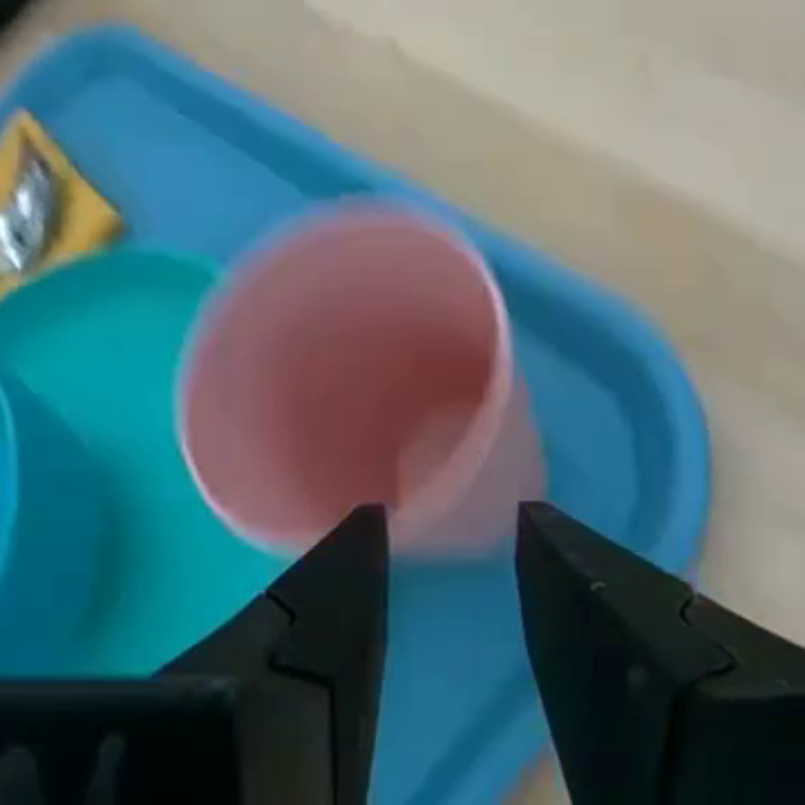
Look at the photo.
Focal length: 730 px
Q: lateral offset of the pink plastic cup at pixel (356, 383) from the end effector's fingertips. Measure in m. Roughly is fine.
left 0.02 meters

